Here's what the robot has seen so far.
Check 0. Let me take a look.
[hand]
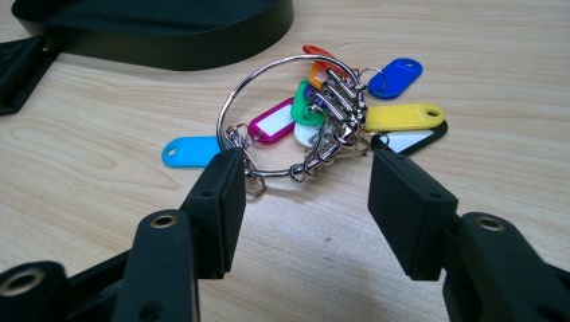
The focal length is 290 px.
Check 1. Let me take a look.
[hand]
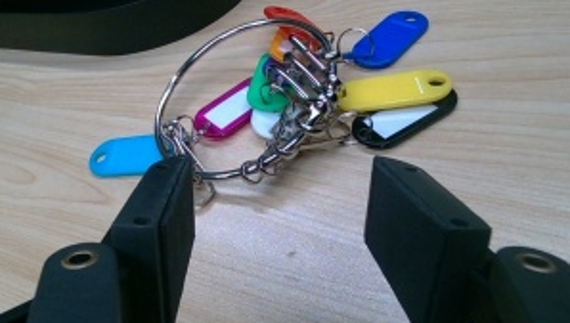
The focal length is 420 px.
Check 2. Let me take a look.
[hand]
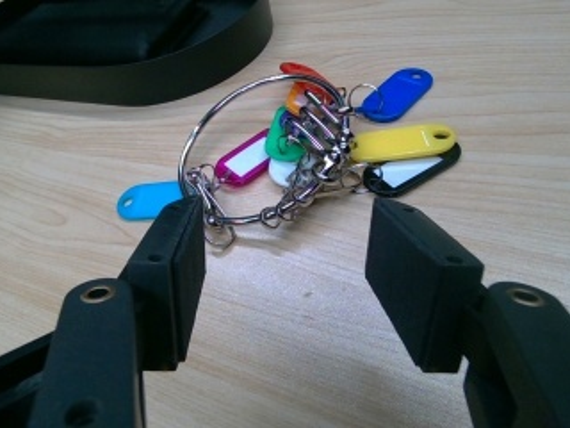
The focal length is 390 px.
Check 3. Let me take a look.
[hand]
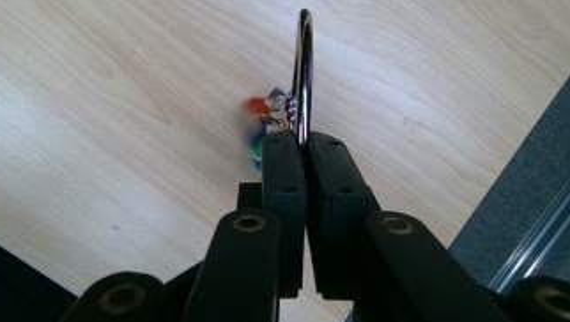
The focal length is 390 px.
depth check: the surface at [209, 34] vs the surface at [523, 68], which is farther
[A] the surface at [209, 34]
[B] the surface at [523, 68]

[B]

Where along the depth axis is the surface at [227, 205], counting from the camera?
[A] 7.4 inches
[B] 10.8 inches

[B]

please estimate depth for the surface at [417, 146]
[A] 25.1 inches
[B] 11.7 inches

[B]

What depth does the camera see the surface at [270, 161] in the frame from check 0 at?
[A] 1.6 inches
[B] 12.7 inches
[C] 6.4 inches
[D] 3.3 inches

[C]

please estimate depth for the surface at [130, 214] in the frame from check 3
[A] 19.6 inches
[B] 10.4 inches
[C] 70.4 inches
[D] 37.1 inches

[B]

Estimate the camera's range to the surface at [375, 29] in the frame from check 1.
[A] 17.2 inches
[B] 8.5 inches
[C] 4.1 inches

[B]

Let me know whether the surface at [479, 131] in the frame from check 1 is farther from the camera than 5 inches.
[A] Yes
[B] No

[A]

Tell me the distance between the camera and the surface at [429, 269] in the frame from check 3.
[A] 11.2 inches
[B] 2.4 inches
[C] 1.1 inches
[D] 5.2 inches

[B]

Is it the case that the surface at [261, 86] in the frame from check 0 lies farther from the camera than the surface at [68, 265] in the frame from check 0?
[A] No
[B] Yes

[B]

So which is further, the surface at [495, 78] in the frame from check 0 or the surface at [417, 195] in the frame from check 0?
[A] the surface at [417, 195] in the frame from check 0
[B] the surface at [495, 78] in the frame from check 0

[B]

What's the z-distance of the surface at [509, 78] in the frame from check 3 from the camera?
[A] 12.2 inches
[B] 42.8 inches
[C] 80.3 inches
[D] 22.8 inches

[A]

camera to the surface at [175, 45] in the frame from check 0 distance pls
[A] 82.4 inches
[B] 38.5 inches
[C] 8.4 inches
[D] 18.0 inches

[C]

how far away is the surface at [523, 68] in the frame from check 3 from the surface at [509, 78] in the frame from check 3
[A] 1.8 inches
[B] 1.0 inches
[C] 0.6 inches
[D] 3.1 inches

[C]

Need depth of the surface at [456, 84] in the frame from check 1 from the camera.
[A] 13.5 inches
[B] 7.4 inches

[B]

